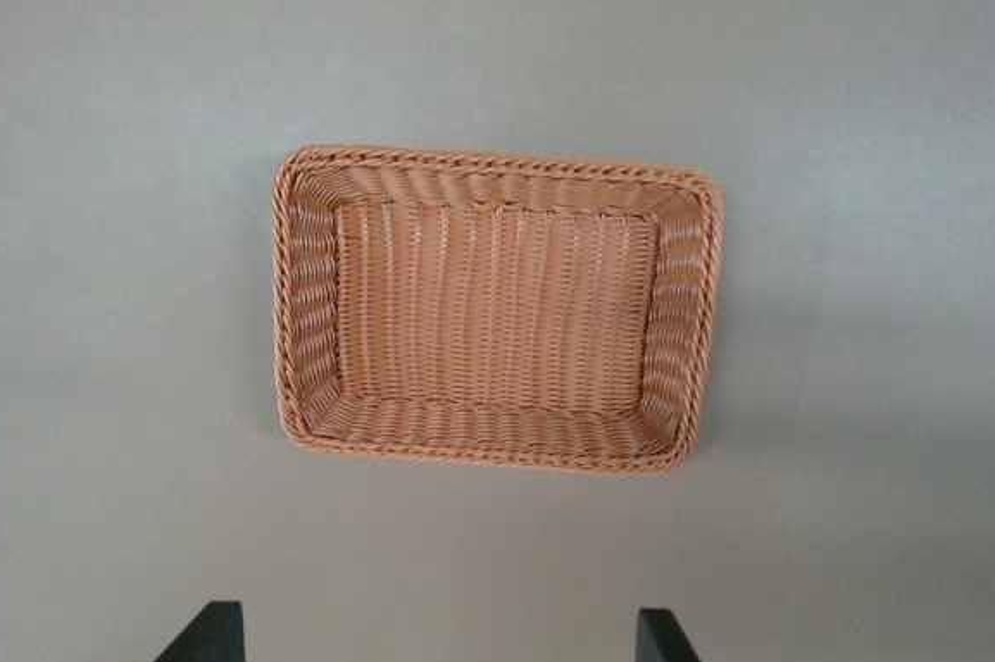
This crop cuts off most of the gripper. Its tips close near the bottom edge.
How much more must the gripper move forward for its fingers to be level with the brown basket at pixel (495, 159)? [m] Around 0.354 m.
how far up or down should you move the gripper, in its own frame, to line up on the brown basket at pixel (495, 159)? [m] 0.206 m up.
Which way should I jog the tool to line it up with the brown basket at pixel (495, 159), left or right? Right.
